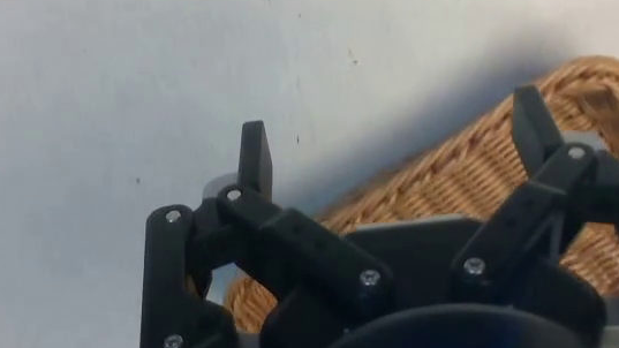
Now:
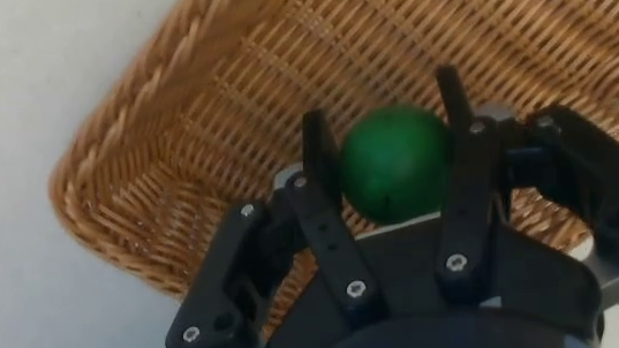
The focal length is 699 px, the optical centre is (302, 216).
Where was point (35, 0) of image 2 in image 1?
[228, 163]
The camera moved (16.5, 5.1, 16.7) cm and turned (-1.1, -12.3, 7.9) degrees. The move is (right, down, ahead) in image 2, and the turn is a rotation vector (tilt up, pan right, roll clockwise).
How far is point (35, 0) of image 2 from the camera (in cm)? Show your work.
Match in image 1: (228, 163)
Lens distortion: small
Corrected for the turn = (228, 163) rotated by (1.1, 12.3, -7.9) degrees = (371, 150)
Disparity in x = 371 − 35 = 336 px
Pixels from centre = 371 − 302 = 69 px
Depth = (focal length × move right − pixels from centre × move ahead) ÷ disparity = (699 × 16.5 − 69 × 16.7) ÷ 336 = (11533.5 − 1152.3) ÷ 336 = 10381.2 ÷ 336 = 30.9 cm
